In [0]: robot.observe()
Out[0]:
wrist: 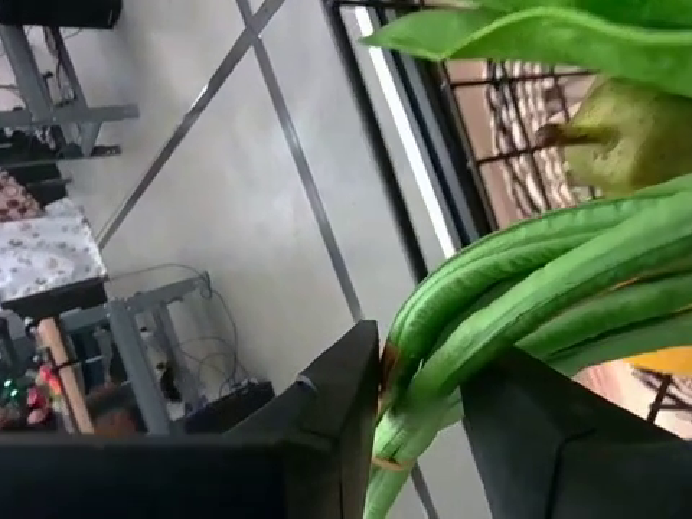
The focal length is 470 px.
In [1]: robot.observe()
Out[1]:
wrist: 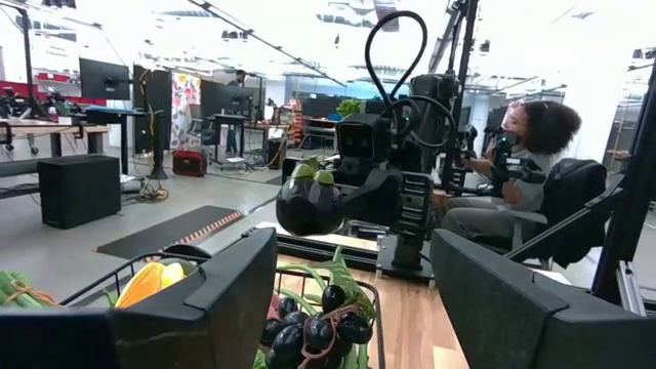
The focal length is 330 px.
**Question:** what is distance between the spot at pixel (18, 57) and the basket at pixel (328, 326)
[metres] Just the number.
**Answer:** 4.85

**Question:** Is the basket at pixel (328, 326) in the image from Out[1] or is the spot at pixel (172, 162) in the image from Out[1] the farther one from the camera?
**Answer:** spot at pixel (172, 162) in the image from Out[1]

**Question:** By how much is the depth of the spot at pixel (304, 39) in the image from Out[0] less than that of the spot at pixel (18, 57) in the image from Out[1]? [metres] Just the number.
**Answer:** 1.85

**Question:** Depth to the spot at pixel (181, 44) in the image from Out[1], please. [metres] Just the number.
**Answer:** 5.37

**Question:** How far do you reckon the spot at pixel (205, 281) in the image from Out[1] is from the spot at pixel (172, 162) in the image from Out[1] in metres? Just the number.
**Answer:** 5.80

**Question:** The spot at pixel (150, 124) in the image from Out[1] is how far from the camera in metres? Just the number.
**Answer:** 4.44

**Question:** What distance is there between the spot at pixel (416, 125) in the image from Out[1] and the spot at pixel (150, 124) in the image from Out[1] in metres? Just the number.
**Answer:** 4.82

